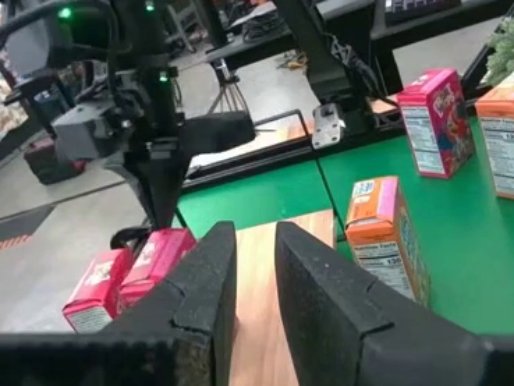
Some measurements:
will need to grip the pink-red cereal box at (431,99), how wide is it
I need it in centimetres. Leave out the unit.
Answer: 8.0
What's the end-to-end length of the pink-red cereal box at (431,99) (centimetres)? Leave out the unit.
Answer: 13.4
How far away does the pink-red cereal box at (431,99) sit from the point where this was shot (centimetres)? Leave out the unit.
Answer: 54.1
